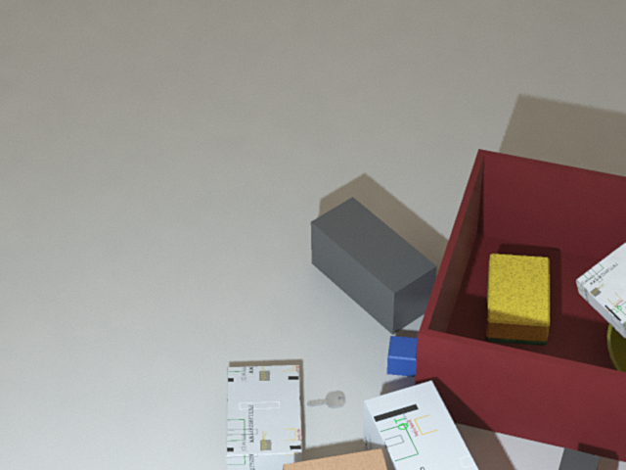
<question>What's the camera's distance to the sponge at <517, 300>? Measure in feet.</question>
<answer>4.9 feet.</answer>
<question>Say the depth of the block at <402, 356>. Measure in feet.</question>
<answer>4.8 feet.</answer>
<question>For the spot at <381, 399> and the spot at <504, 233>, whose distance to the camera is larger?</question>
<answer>The spot at <504, 233>.</answer>
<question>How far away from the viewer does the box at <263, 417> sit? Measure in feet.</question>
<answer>4.6 feet.</answer>
